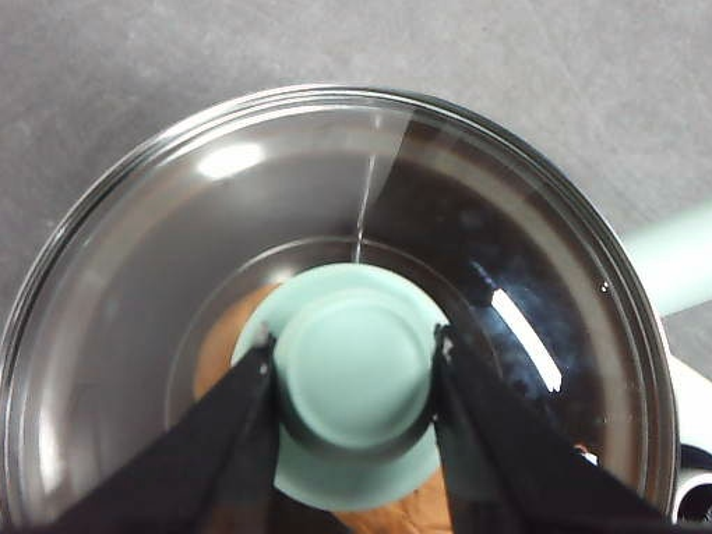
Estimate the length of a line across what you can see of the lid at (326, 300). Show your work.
Real size ≈ 15.6 cm
Opposite edges: (14, 308), (642, 293)
Apparent size = sqrt((642 - 14)^2 + (308 - 293)^2) = 628 px
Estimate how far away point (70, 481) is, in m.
0.152
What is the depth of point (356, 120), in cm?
18.0
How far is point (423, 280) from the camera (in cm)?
18.4
